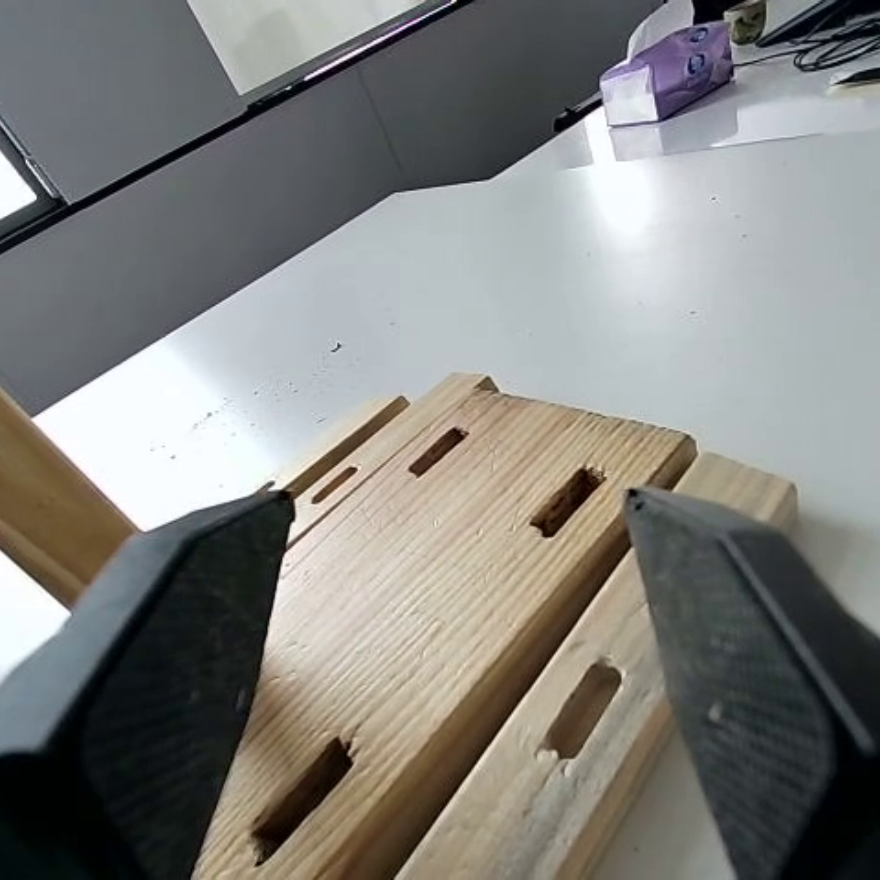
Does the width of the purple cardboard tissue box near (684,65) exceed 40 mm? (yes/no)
yes
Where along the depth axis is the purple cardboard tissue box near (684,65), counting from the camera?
0.623 m or so.
